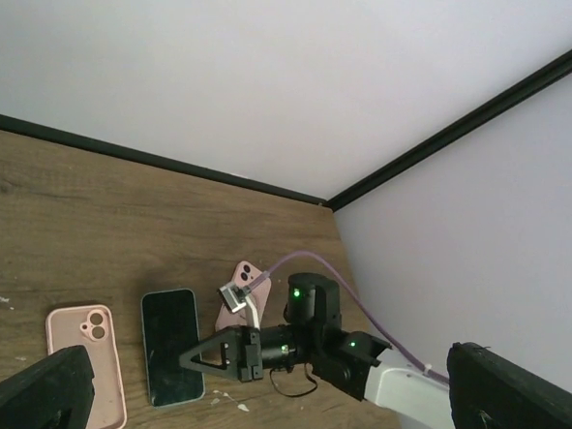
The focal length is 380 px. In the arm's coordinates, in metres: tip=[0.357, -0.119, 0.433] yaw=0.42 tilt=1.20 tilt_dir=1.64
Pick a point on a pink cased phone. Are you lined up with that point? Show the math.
Pink cased phone: pixel (86, 325)
Spot straight below the gripper: below the image
Offset right in the image ≈ 0.061 m
Offset up in the image ≈ 0.152 m
Image right, in the arm's axes = (cos(yaw), sin(yaw)) = (cos(0.42), sin(0.42)) = (0.913, 0.408)
Image up, in the arm's axes = (-sin(yaw), cos(yaw)) = (-0.408, 0.913)
Move = offset right × image right + offset up × image up = 0.061 × (0.913, 0.408) + 0.152 × (-0.408, 0.913) = (-0.006, 0.164) m
New position = tip + move = (0.357, -0.119) + (-0.006, 0.164) = (0.351, 0.045) m
Length of the move = √((-0.006)² + 0.164²) = 0.164 m
Lined up (within 0.02 m)? 0.164 ≥ 0.02, so no
